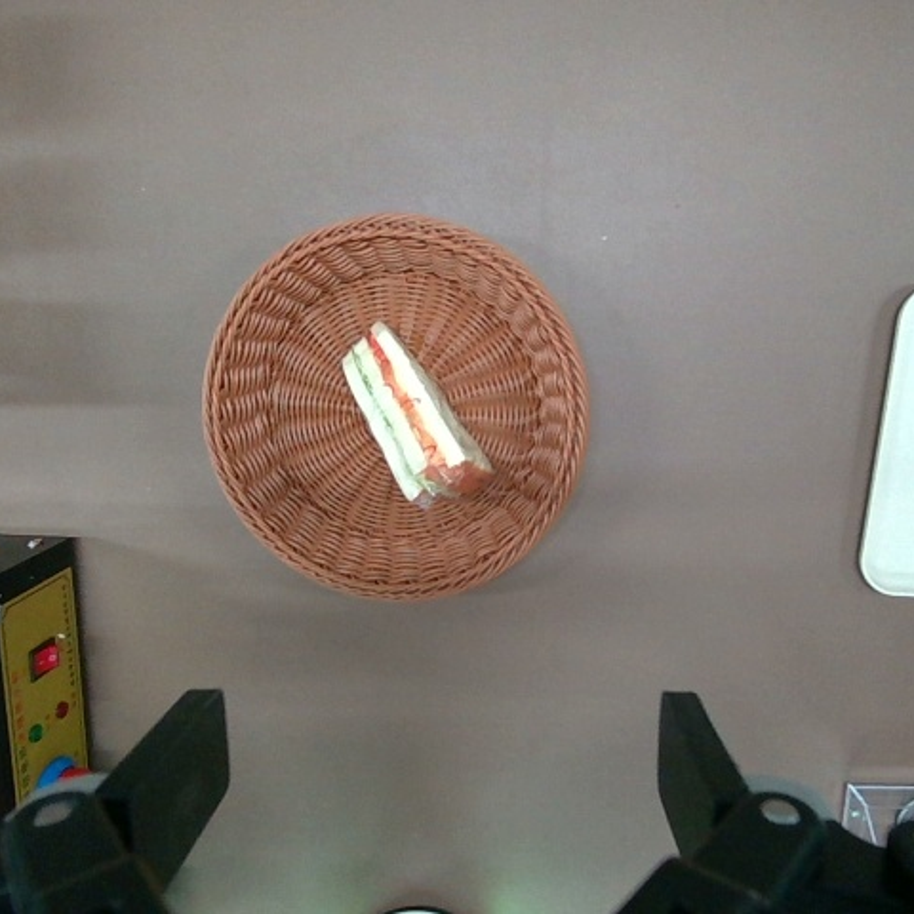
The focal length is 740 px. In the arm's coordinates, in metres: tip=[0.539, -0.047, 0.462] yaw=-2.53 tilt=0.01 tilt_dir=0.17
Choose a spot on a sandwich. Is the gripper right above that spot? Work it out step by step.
Sandwich: pixel (437, 461)
Spot straight below the gripper: (492, 443)
Error right in the picture ~ -0.035 m
Error up in the picture ~ 0.002 m
Picture right, in the arm's axes = (cos(yaw), sin(yaw)) = (cos(-2.53), sin(-2.53)) = (-0.819, -0.574)
Picture up, in the arm's axes = (-sin(yaw), cos(yaw)) = (0.574, -0.819)
Move = error right * picture right + error up * picture up = -0.035 * (-0.819, -0.574) + 0.002 * (0.574, -0.819) = (0.030, 0.018) m
Goal = tip + move = (0.539, -0.047) + (0.030, 0.018) = (0.569, -0.029) m
Distance to move = sqrt(0.030**2 + 0.018**2) = 0.035 m
Lined up (within 0.02 m)? 0.035 >= 0.02, so no
